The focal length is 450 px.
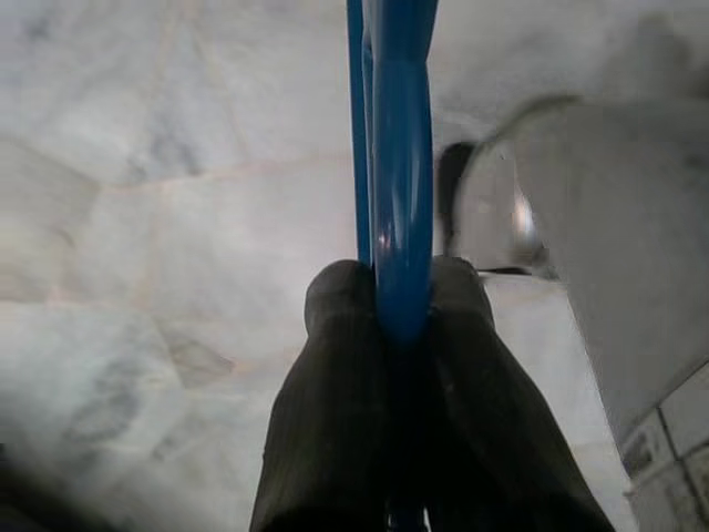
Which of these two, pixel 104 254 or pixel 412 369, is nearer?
pixel 412 369

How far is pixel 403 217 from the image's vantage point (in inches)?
2.57

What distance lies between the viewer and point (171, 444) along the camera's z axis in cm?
77.3

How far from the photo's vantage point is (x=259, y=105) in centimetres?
55.7

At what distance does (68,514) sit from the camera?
0.892m

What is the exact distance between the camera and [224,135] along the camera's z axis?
57.6 centimetres

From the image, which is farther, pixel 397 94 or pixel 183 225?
pixel 183 225

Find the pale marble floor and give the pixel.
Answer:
(166, 223)

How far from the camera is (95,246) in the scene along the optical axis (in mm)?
648

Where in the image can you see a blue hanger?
(402, 166)

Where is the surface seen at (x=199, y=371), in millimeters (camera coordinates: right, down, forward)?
(-251, 165, 699)

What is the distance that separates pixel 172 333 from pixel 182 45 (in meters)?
0.407

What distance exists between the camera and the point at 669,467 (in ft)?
0.329

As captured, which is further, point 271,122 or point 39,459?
point 39,459

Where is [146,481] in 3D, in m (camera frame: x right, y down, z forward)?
(-0.399, 0.403, 0.825)

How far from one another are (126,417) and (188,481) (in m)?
0.167

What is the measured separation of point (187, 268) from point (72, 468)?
0.538 metres

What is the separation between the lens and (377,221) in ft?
0.221

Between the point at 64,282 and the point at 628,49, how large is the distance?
82.9 centimetres
